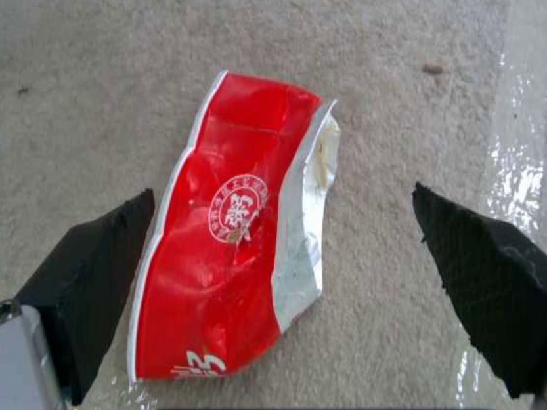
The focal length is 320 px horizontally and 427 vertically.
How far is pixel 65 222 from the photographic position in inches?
7.65

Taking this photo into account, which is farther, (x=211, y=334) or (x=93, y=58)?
(x=93, y=58)

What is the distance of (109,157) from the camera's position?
21.4 centimetres

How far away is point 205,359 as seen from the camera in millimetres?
159

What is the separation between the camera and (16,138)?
21.2cm

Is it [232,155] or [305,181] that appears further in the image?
[232,155]

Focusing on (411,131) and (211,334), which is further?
(411,131)

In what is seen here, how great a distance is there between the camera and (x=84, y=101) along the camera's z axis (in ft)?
0.753

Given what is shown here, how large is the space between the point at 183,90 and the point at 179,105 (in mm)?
12

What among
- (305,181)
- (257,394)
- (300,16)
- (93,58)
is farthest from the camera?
(300,16)

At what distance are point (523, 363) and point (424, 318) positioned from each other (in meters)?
0.123

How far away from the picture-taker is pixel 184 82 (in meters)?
0.250

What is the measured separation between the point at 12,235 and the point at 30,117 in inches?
2.78

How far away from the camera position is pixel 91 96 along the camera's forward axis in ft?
0.761

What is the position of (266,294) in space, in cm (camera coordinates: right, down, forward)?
(-0.3, 3.1, 14.9)

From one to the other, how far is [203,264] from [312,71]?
0.154 metres

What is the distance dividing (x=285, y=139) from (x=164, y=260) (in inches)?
3.56

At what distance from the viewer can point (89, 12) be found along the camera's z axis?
0.260 m

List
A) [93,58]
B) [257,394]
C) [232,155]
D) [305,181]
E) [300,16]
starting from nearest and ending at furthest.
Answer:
[305,181] < [257,394] < [232,155] < [93,58] < [300,16]

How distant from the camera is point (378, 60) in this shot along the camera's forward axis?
0.272 meters

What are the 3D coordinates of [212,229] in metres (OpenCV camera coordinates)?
(-0.035, 0.010, 0.184)

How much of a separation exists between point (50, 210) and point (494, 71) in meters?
0.352

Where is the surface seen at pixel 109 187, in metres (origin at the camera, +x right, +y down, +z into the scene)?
(-0.108, -0.009, 0.206)
